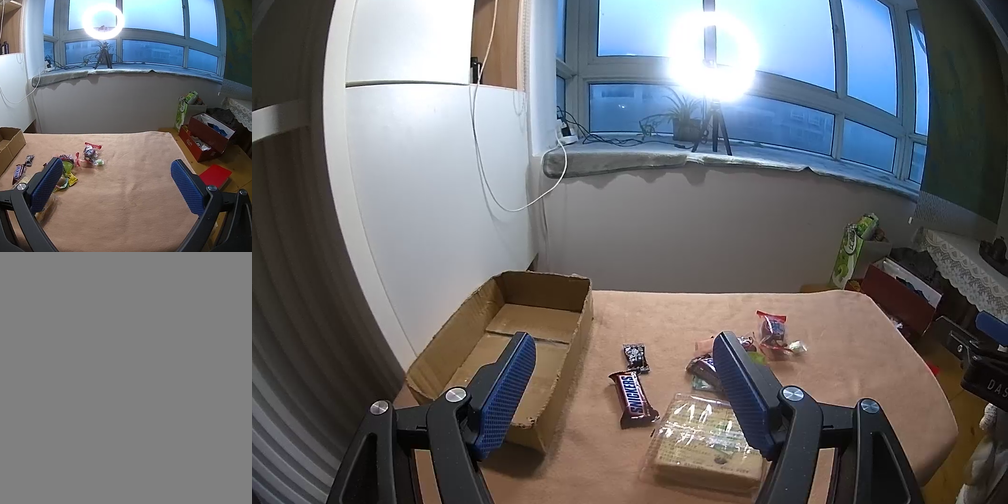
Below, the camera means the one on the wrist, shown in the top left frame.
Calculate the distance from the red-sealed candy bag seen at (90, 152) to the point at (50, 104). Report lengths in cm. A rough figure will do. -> Approx. 67 centimeters
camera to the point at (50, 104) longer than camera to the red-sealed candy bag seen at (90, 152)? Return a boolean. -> True
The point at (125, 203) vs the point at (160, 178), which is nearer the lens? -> The point at (125, 203)
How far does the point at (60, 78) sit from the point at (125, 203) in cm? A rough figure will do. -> Approx. 81 centimeters
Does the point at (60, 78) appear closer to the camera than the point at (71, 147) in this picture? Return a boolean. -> False
